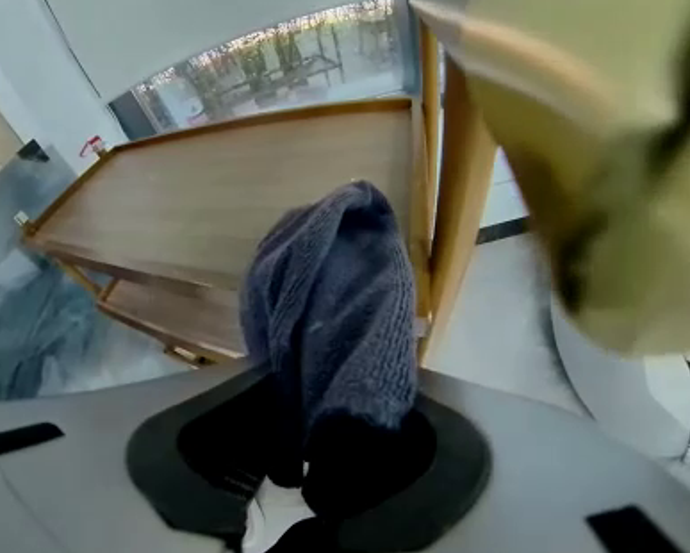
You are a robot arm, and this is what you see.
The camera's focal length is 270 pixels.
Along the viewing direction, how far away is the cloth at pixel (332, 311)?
approximately 9.4 centimeters
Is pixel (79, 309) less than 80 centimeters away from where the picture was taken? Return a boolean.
true
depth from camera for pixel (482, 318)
approximately 77.7 centimeters
